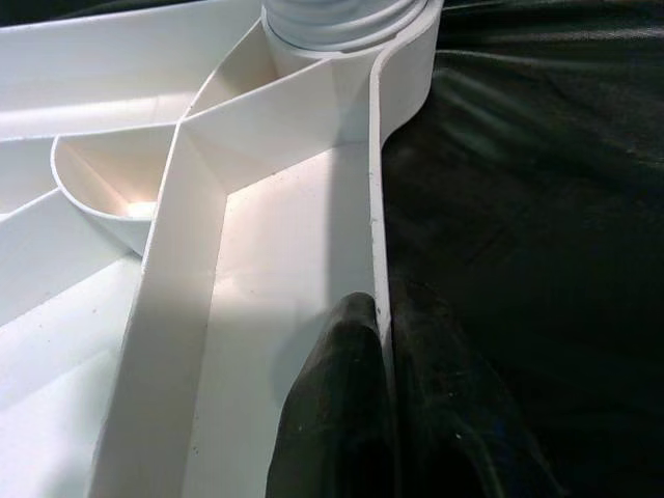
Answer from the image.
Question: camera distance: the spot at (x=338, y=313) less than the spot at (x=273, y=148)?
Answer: yes

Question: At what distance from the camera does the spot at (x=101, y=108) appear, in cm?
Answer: approx. 24 centimetres

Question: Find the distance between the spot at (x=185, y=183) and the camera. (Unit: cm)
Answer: approx. 15 centimetres

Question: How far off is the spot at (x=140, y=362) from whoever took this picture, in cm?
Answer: approx. 11 centimetres

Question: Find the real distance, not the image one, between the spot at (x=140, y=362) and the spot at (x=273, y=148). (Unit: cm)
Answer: approx. 10 centimetres

